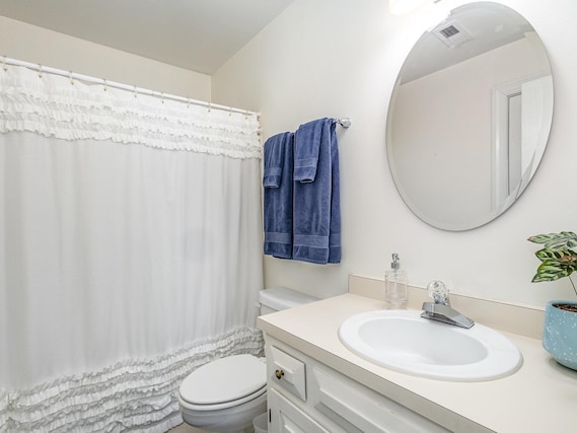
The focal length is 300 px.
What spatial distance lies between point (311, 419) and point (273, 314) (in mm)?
358

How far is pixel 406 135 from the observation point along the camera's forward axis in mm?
1243

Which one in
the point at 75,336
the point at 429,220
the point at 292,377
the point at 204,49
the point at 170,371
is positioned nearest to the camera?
the point at 292,377

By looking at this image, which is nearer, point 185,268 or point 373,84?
point 373,84

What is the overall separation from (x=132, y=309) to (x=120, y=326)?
0.09 metres

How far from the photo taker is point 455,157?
1.12m

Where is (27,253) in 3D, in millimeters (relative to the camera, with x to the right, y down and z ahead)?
(-1168, 163, 1290)

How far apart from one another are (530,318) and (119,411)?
1.85 metres

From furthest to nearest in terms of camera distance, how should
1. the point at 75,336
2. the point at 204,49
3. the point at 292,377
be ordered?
the point at 204,49 → the point at 75,336 → the point at 292,377

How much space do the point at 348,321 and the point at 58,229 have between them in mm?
1372

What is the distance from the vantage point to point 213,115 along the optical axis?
184cm

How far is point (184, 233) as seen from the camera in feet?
5.67

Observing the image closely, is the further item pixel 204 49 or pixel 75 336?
pixel 204 49

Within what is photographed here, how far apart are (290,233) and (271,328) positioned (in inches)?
26.6

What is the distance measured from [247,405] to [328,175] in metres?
1.08

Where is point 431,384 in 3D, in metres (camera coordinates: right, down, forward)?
(0.31, 0.37, 0.67)

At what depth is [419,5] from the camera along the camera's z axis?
1150 mm

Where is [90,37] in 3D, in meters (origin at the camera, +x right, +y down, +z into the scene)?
(-1.42, -1.28, 2.08)

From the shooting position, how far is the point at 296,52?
5.78 ft

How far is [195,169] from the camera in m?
1.77

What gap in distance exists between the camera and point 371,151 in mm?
1365

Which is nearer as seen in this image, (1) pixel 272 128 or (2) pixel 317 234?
(2) pixel 317 234

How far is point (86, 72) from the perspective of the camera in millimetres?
2152
